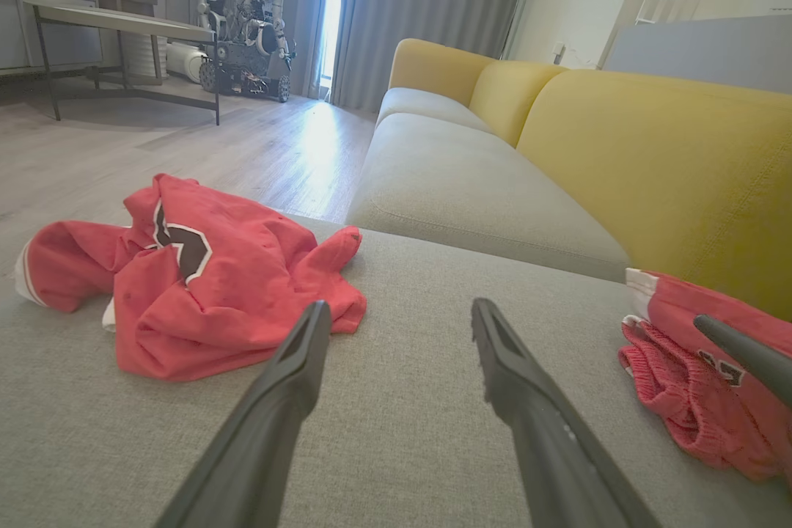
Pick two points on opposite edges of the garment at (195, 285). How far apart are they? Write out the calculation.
True size ≈ 22.3 cm
Edges: (32, 239), (353, 331)
Size in the image = √((353 − 32)² + (331 − 239)²) = 334 px
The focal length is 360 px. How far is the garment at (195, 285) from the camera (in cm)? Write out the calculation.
Distance = focal length × true size ÷ size in the image = 360 × 22.3 ÷ 334 = 24.0 cm
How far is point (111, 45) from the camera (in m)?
2.070
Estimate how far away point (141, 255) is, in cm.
23.4
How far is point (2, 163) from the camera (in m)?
1.129
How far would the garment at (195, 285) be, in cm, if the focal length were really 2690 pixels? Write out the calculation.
Distance = focal length × true size ÷ size in the image = 2690 × 22.3 ÷ 334 = 179.6 cm
